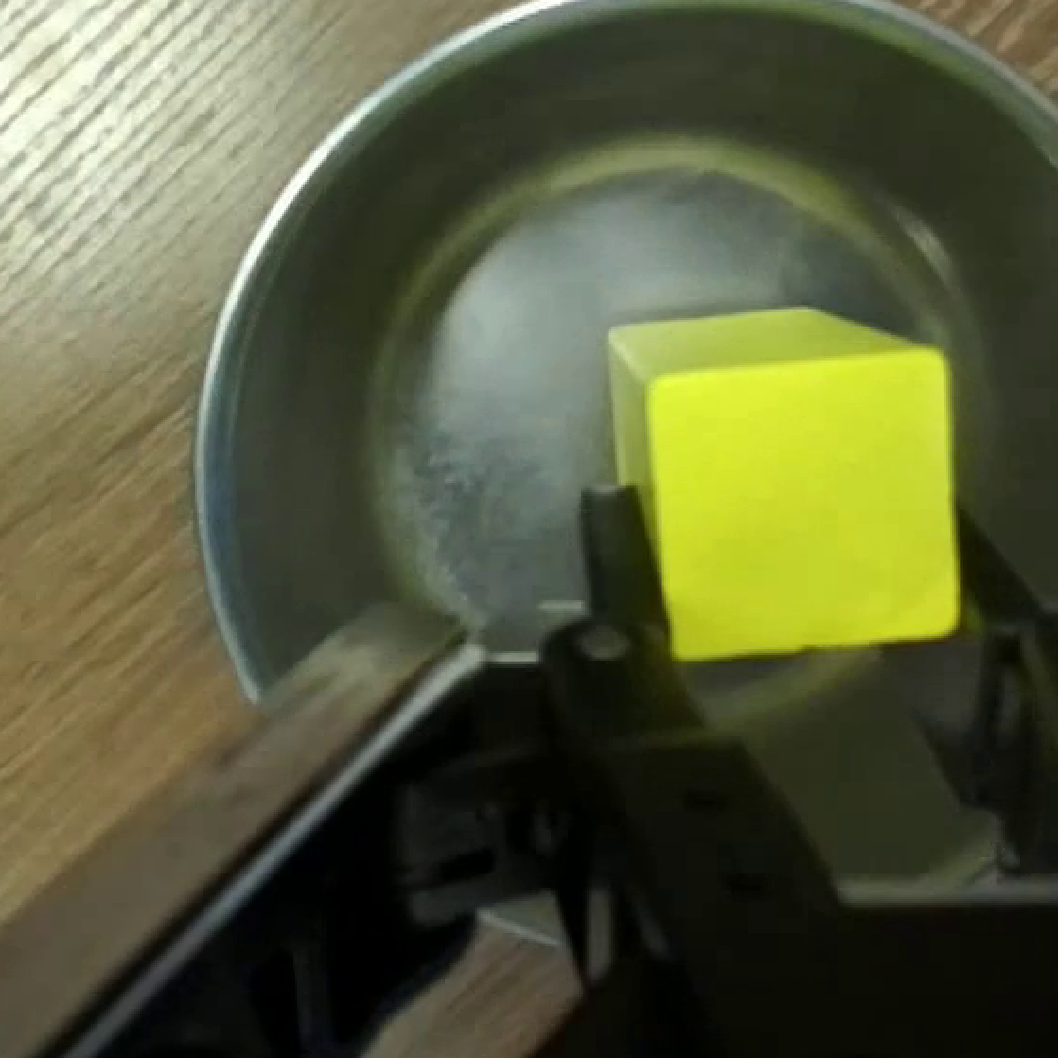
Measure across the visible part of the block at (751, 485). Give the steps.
True size ≈ 3.3 cm
Edge pixels: (637, 495), (954, 469)
Size in the image = sqrt((954 - 637)^2 + (495 - 469)^2) = 318 px
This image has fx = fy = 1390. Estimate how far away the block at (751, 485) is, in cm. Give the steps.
Distance = focal length * true size / size in the image = 1390 * 3.3 / 318 = 14.4 cm
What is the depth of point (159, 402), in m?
0.219
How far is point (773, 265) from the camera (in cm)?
20.6
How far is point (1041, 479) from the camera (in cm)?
20.3
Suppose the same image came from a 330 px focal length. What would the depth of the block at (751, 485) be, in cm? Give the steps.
Distance = focal length * true size / size in the image = 330 * 3.3 / 318 = 3.4 cm
